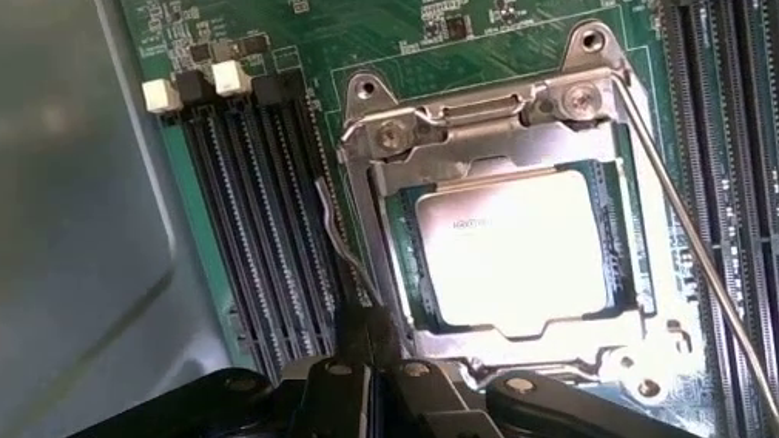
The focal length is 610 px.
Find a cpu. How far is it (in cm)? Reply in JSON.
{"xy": [523, 250], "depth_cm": 15.3}
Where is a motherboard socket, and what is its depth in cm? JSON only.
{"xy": [505, 221], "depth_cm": 15.2}
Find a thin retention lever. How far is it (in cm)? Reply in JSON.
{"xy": [708, 266], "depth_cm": 13.2}
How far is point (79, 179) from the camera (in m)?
0.148
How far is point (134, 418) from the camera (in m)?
0.091
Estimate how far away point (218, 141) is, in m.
0.172
